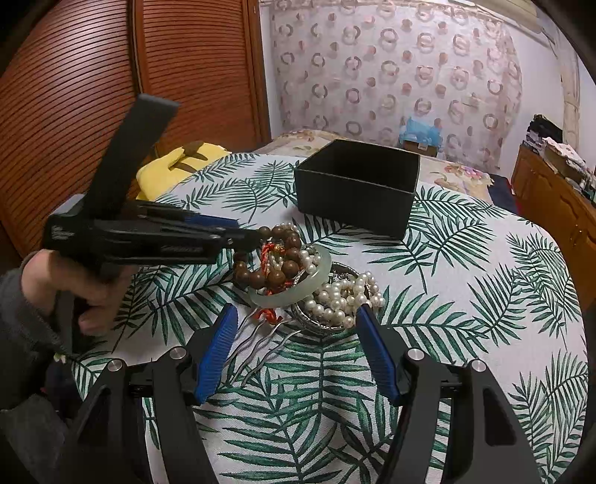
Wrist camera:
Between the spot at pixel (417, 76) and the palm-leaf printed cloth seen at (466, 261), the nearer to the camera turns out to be the palm-leaf printed cloth seen at (466, 261).
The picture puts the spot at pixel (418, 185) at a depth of 30.7 centimetres.
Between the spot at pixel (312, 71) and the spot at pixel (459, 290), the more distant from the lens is the spot at pixel (312, 71).
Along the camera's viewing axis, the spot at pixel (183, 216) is 19.6 centimetres out.
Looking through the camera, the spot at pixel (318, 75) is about 164.9 centimetres away.
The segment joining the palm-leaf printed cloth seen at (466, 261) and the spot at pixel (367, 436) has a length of 19.4 centimetres.
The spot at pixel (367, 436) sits 10.2 centimetres from the camera.
